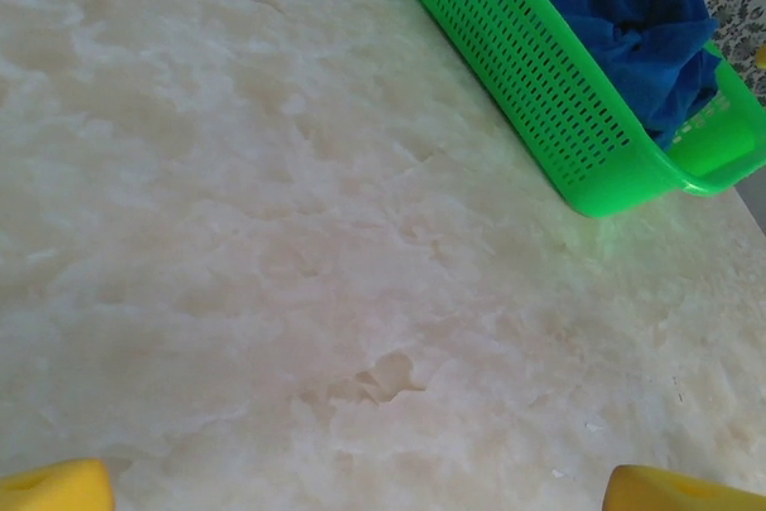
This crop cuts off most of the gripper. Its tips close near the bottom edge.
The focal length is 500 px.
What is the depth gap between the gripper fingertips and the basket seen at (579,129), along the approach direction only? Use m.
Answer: About 0.35 m along the axis.
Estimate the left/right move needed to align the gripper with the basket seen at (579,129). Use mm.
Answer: My estimate is 179 mm to the right.
